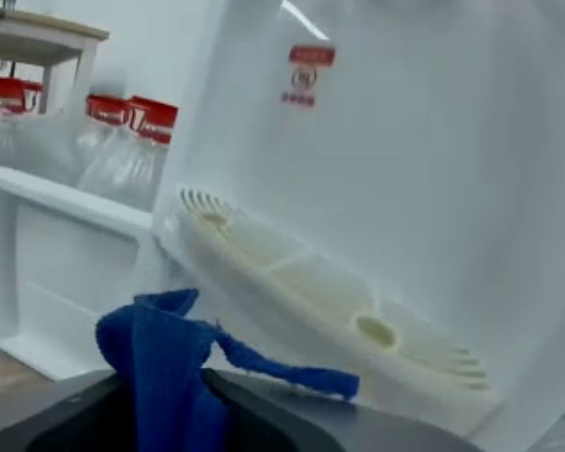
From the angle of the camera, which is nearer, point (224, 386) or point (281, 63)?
point (224, 386)

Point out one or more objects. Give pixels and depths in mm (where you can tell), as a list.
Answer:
- dispenser (408, 106)
- cloth (165, 426): 71 mm

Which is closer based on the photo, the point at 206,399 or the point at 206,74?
the point at 206,399

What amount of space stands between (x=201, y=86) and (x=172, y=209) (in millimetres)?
110

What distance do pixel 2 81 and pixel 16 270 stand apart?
343 millimetres

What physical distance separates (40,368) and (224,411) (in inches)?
19.71

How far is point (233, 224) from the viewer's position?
0.18 m

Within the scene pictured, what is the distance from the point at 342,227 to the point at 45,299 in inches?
16.97

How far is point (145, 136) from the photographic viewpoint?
1.449ft

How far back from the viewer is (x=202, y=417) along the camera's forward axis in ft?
0.24

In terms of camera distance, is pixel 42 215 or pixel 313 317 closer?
pixel 313 317

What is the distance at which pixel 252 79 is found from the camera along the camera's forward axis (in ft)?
0.62

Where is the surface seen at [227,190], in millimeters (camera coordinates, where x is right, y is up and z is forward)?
(-41, 28, 208)

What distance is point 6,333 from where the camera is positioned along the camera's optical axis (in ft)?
0.97

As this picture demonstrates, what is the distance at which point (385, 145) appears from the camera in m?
0.15

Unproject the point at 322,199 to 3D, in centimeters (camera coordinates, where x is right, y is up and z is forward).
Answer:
(2.5, 1.6, 17.5)

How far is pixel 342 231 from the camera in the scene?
16.7 centimetres

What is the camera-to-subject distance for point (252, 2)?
17.0cm
